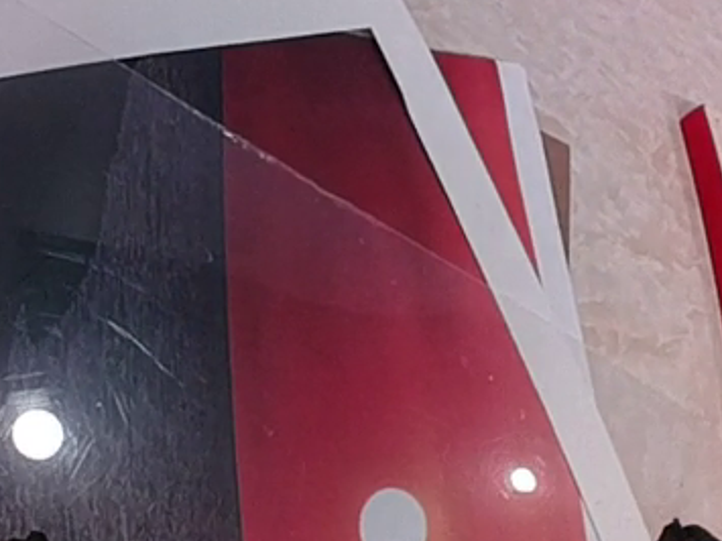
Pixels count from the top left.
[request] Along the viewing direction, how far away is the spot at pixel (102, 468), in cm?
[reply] 19.6
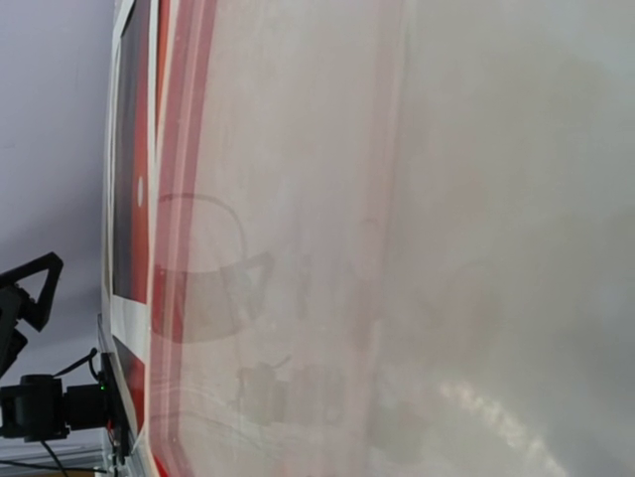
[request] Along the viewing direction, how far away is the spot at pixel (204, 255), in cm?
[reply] 27.4
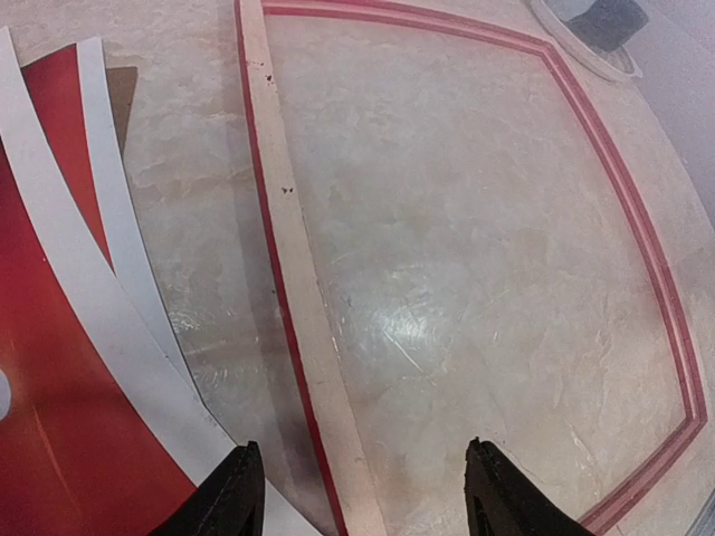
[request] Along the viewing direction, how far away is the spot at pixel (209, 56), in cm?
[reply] 21.8
